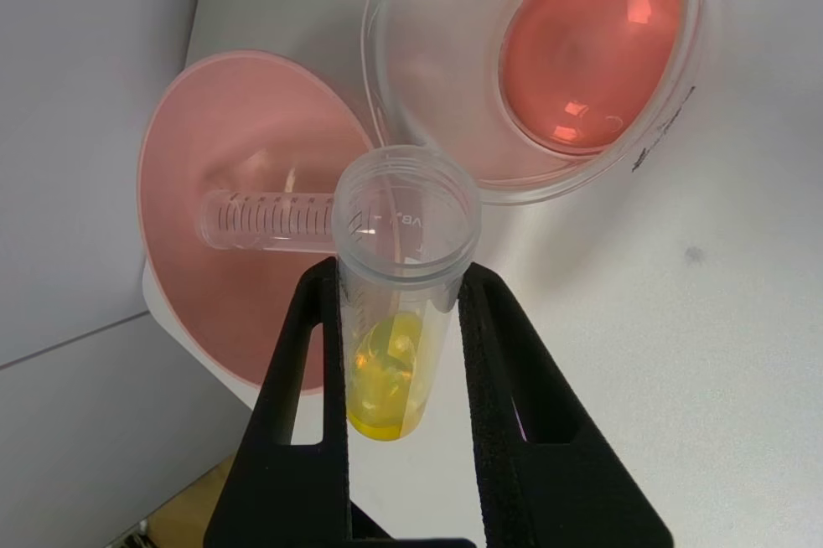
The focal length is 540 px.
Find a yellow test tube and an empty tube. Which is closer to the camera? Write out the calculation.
Yellow test tube: pixel (396, 293), depth ≈ 11.5 cm
Empty tube: pixel (266, 219), depth ≈ 26.4 cm
Depths: 11.5 < 26.4
Closer to the camera: yellow test tube
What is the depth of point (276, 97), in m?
0.245
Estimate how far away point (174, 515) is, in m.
2.323
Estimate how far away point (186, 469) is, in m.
0.730
